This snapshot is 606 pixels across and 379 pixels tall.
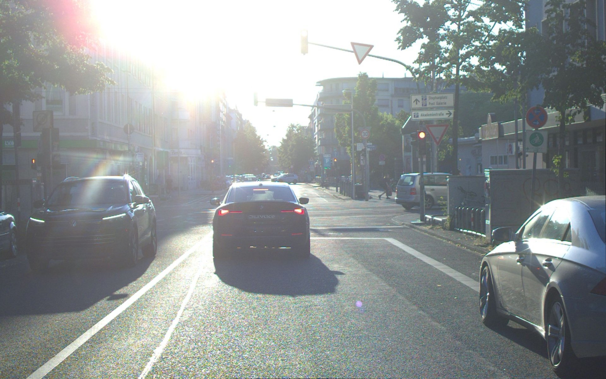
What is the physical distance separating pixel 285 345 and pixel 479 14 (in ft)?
73.0

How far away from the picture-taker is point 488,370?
8666 millimetres

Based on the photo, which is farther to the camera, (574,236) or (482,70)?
(482,70)

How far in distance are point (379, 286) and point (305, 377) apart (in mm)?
7151

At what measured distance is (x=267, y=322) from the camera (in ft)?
37.2

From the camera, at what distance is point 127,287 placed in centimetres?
1546

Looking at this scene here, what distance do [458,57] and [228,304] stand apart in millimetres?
19760

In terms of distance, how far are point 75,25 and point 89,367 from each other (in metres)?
17.5

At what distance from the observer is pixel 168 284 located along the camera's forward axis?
15.7 meters

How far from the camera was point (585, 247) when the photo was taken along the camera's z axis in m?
8.39

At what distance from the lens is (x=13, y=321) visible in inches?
469

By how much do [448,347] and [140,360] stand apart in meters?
2.86

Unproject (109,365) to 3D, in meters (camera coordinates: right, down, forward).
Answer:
(-1.53, 1.42, 8.63)

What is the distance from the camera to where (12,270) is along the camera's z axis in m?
19.6

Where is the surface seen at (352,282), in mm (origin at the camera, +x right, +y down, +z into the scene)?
(758, 1418, 16024)

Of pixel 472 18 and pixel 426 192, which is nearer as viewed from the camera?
pixel 472 18

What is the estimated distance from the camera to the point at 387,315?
12168mm

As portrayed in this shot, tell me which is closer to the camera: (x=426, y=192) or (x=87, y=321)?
(x=87, y=321)

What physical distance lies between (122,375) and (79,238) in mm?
10490

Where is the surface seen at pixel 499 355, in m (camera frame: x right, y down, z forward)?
(1.74, 1.47, 9.48)

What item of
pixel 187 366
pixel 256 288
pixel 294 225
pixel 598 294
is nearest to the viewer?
pixel 598 294

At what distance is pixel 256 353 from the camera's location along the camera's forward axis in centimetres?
930

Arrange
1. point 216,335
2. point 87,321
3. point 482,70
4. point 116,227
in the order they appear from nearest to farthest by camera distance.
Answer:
point 216,335 < point 87,321 < point 116,227 < point 482,70
